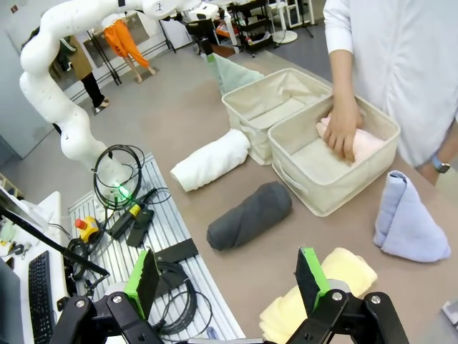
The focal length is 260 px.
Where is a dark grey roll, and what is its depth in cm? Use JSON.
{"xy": [250, 216], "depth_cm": 56.6}
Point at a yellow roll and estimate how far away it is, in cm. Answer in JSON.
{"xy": [349, 271], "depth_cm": 43.7}
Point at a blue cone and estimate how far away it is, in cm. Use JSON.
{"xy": [404, 216], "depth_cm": 41.1}
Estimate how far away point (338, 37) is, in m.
0.593
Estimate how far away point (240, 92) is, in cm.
79.3
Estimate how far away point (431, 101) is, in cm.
47.4
